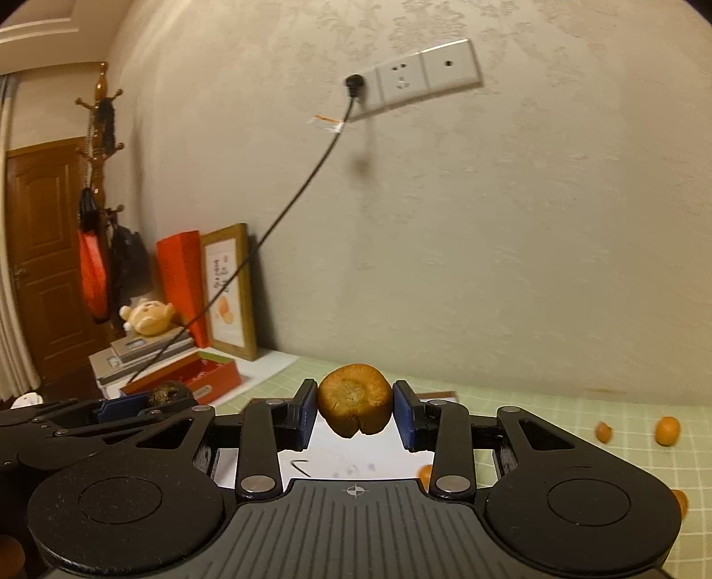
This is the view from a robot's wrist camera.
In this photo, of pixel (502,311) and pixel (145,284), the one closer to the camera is pixel (502,311).
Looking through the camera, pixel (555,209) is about 15.6 inches away.
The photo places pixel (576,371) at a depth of 17.0 inches.
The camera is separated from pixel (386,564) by 1.5 inches.
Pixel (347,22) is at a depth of 18.5 inches.
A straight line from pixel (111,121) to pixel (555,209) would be 65.9 inches long.
